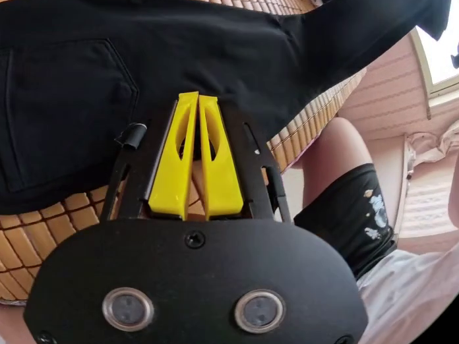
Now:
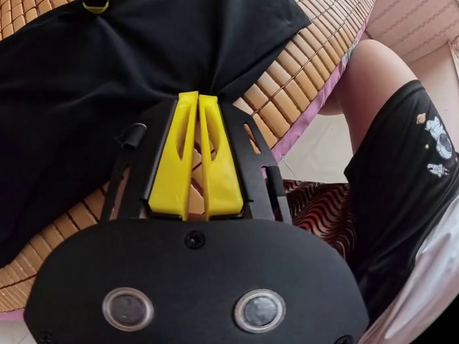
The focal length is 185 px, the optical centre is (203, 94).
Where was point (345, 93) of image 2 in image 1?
[311, 158]
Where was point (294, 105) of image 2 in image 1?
[285, 157]
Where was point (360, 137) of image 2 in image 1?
[314, 194]
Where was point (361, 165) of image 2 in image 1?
[311, 216]
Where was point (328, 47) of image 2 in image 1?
[315, 118]
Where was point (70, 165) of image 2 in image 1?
[91, 166]
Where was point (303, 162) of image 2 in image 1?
hidden
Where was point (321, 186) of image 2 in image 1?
hidden
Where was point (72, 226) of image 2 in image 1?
[70, 229]
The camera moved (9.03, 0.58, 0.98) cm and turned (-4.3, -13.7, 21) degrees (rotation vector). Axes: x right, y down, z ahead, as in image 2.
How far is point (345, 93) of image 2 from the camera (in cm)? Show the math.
Same point in image 1: (311, 158)
Lens distortion: too large to triangulate
Depth by eye ~ 31.2 cm
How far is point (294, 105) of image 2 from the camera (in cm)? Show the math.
Same point in image 1: (285, 157)
Lens distortion: too large to triangulate
Depth by eye ~ 20.8 cm
